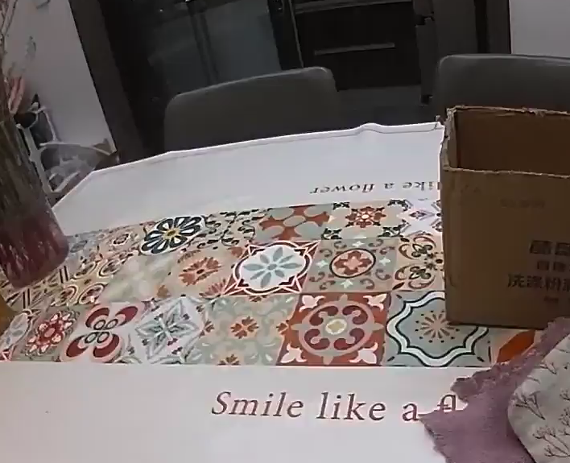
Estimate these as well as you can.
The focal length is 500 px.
What's the camera's distance to the purple cloth located at (466,424)? Answer in cm. Answer in a sentence.
From the viewpoint of this photo, the purple cloth located at (466,424) is 31.1 cm away.
Now determine: the spot at pixel (113,117) or the spot at pixel (240,267), which is farther from the camera? Answer in a sentence.
In terms of distance to the camera, between the spot at pixel (113,117) and the spot at pixel (240,267) the larger belongs to the spot at pixel (113,117).
Judge whether the spot at pixel (57,76) lies more than 100 cm away from the camera.
Yes.
I'm wondering how far the spot at pixel (113,117) is from the purple cloth located at (466,424). Answer in cm. Answer in a sentence.
The spot at pixel (113,117) lies at a distance from the purple cloth located at (466,424) of about 203.4 cm.
